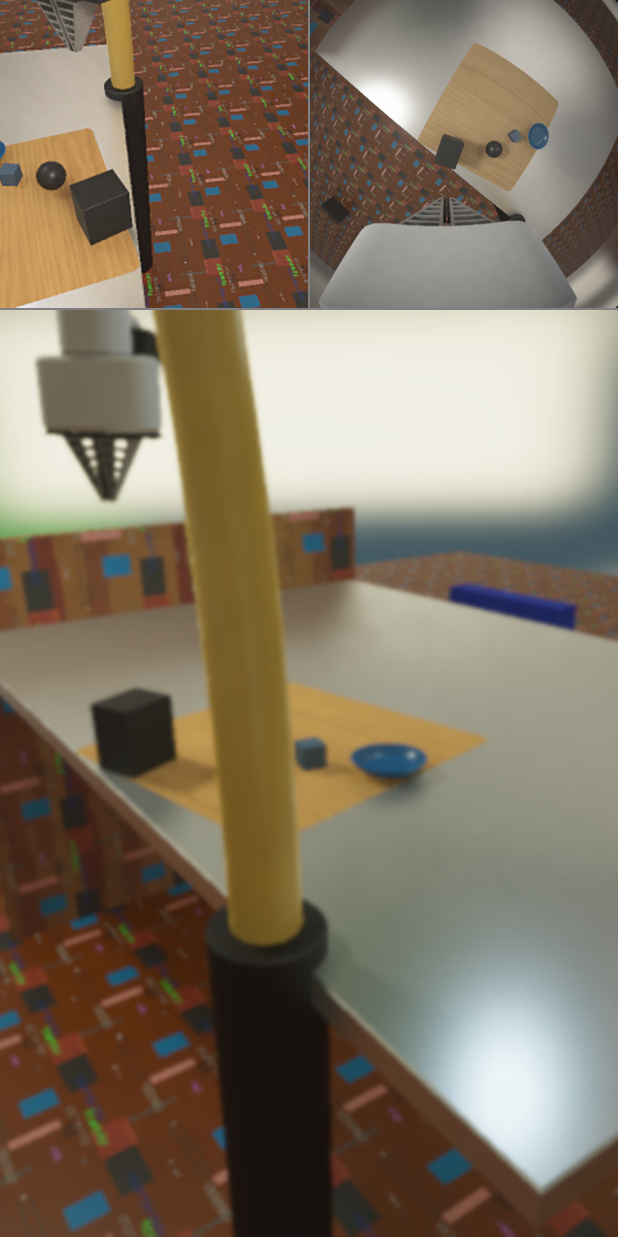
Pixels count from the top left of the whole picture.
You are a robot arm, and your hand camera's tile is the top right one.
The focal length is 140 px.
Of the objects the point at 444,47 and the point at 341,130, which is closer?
the point at 444,47

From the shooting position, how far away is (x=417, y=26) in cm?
32.0

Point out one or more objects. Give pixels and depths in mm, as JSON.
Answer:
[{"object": "cube", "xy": [514, 135], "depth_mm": 398}, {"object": "bowl", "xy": [538, 136], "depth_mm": 429}, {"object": "box", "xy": [449, 151], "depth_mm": 342}, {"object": "ball", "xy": [493, 149], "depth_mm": 381}]

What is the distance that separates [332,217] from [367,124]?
111.0 centimetres

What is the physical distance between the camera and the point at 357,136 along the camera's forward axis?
1.022 m

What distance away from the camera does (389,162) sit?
1102mm

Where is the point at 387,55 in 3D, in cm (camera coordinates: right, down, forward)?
(-23.1, -32.0, 33.6)

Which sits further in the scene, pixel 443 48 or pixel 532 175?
pixel 532 175

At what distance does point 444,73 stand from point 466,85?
74mm

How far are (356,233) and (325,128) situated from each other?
1.366 meters

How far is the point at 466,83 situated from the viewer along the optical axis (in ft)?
1.251

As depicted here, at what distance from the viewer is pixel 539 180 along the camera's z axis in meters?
0.471

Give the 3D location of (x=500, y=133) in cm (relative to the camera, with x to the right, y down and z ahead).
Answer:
(11.0, -6.0, 42.2)

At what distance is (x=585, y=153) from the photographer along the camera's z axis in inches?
18.45

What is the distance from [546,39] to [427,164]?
1.117 metres

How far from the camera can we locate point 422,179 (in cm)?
115.8

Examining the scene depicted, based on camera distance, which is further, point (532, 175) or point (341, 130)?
point (341, 130)

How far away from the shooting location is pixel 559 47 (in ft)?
1.196
